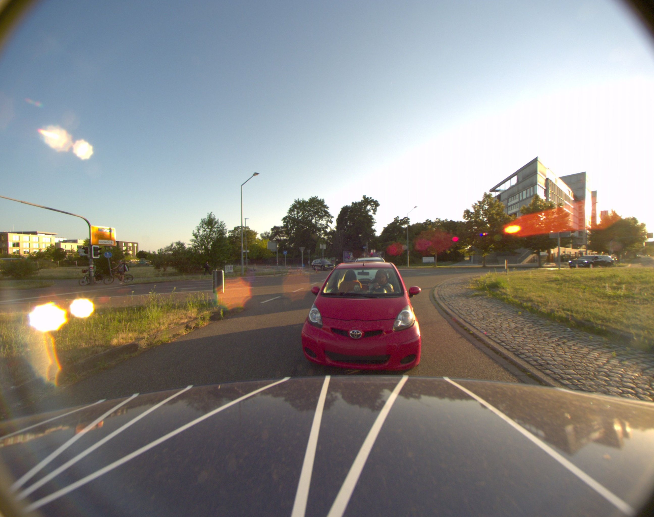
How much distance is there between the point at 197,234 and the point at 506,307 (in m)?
30.5

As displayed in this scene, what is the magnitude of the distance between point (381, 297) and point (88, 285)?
25039 mm

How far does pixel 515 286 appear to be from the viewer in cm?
971

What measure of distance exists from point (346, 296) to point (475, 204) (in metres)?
48.3

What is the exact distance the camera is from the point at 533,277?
513 inches

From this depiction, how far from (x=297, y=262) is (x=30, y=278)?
44715 millimetres

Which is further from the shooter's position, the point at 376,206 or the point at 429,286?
the point at 376,206

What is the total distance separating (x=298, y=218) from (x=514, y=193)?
7084cm

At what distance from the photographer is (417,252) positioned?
68687 mm

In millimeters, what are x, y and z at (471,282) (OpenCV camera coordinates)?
(8308, 1225, 13305)

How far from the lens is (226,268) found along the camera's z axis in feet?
100.0

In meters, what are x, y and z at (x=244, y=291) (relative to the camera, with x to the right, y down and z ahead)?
(-4.57, 1.66, 12.56)

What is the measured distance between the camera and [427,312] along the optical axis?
22.3ft

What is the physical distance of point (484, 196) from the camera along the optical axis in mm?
41227

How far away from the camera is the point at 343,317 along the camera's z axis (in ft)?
10.3

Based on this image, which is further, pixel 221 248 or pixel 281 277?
pixel 221 248

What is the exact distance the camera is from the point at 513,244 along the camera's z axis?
124 feet

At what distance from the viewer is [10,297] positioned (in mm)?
12695

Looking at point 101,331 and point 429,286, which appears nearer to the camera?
point 101,331

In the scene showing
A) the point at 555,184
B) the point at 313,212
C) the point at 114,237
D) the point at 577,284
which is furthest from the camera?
the point at 555,184

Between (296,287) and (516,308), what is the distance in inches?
411

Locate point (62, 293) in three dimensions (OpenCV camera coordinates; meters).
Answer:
(-16.51, 2.00, 14.26)

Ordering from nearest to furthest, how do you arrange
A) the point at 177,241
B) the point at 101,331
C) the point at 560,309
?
the point at 101,331, the point at 560,309, the point at 177,241
